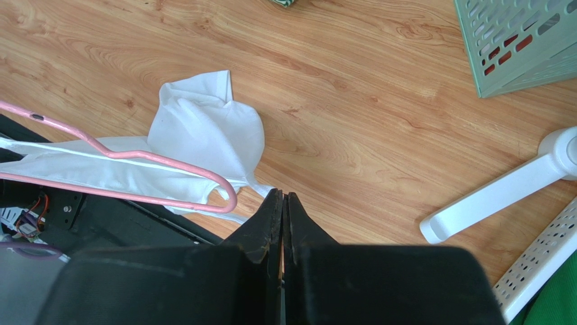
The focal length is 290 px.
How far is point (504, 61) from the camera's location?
0.291 meters

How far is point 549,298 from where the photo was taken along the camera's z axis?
10.38 inches

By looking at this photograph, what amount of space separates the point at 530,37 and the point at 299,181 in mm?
277

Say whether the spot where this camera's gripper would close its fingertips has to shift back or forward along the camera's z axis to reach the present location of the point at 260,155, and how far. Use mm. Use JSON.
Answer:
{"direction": "forward", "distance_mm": 245}

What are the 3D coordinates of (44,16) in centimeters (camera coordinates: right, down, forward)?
(-42.2, -25.4, 50.7)

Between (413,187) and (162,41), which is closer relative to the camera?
(413,187)

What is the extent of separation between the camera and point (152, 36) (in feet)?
1.503

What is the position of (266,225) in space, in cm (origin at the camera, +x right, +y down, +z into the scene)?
(-0.6, 2.1, 9.4)

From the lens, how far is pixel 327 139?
39.1 cm

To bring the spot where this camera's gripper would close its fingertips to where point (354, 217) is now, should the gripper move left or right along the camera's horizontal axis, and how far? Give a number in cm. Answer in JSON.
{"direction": "right", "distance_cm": 9.1}

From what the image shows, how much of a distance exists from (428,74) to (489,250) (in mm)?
227

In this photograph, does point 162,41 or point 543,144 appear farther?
point 162,41

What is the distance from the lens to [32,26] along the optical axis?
0.511m

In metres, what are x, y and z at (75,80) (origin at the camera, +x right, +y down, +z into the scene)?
(-0.352, -0.136, 0.485)

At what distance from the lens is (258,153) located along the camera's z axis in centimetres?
39.1

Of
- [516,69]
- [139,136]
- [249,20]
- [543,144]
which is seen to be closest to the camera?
[516,69]

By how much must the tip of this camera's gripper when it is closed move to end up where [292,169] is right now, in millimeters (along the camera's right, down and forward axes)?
(11, -7, 249)

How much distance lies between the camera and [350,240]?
0.377 m

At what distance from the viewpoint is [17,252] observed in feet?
1.578

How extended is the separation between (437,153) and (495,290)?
0.537 ft

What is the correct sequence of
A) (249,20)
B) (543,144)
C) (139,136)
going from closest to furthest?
(543,144) → (249,20) → (139,136)

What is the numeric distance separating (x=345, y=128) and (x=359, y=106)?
3.5cm

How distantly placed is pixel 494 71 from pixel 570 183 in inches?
6.22

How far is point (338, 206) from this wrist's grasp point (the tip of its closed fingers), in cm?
24.7

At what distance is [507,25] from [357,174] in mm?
216

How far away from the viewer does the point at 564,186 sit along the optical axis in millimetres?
331

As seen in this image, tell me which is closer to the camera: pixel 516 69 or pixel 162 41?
pixel 516 69
